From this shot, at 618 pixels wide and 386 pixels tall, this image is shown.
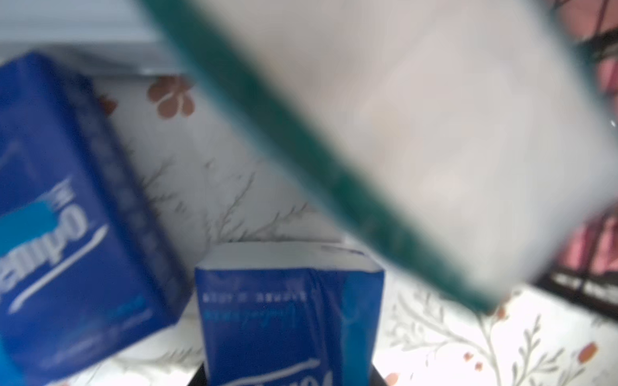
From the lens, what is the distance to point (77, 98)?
6.7 centimetres

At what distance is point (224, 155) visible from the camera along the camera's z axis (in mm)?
91

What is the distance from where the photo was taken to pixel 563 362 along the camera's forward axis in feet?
0.392

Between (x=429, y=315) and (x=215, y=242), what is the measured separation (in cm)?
8.7

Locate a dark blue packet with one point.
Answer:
(290, 343)

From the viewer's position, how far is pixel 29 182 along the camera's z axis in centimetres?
5.7

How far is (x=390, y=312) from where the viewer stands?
0.105 metres

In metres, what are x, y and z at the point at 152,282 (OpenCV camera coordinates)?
(-0.043, 0.023, 0.068)

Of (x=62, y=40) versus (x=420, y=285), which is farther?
(x=420, y=285)

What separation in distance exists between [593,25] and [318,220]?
0.273 feet

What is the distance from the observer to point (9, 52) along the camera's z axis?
62mm

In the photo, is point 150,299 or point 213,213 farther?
point 213,213

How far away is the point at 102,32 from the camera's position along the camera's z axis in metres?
0.060

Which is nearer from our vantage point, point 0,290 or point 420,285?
point 0,290

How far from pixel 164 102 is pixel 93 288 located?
0.188 ft

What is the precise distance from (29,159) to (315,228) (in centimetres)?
8.2

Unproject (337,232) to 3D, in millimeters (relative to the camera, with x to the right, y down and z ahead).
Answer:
(10, 14, 99)

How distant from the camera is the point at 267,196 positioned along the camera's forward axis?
9.4 cm
